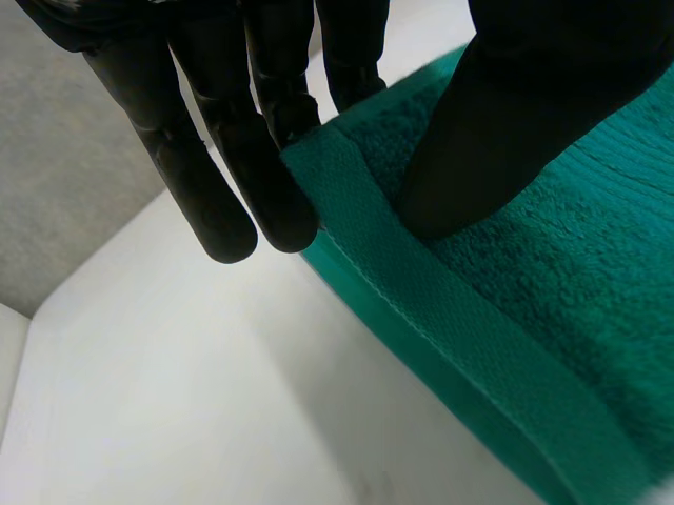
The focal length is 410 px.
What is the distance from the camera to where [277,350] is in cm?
27.3

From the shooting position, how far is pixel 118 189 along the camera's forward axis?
597mm

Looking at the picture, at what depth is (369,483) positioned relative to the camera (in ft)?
0.62

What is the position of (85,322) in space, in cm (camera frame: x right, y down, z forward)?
(-28.5, 7.5, 46.4)

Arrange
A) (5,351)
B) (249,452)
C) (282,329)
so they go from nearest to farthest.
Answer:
(249,452), (282,329), (5,351)

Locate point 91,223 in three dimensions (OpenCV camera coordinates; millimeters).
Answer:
(-358, -47, 596)

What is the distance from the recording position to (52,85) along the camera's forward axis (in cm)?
51.8

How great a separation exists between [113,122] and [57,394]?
1.189 ft

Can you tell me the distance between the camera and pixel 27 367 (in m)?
0.47

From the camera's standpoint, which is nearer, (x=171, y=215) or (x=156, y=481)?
(x=156, y=481)

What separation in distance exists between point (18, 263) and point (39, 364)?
0.633 feet

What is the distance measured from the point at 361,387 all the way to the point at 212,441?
104 mm

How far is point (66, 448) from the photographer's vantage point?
0.33 m

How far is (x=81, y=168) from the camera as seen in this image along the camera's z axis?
0.57 metres

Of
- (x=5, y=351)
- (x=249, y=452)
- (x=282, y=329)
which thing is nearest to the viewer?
(x=249, y=452)

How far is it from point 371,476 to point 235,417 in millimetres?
103

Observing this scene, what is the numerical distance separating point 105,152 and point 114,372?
0.35 metres

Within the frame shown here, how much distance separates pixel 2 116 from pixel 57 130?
0.06m

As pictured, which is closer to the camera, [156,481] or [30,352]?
[156,481]

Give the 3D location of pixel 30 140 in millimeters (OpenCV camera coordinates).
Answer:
(-397, -149, 528)

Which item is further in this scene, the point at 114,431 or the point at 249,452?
the point at 114,431

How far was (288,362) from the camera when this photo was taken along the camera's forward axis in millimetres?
262

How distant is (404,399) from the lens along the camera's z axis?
0.672 ft
